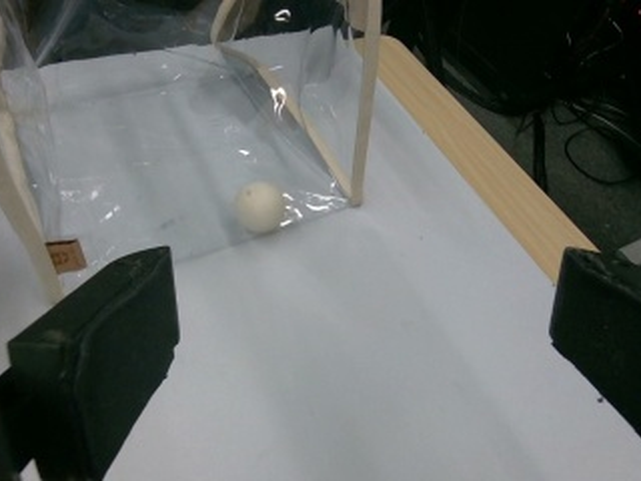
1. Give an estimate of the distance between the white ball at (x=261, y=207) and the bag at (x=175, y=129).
The distance separating the white ball at (x=261, y=207) and the bag at (x=175, y=129) is roughly 5.5 inches.
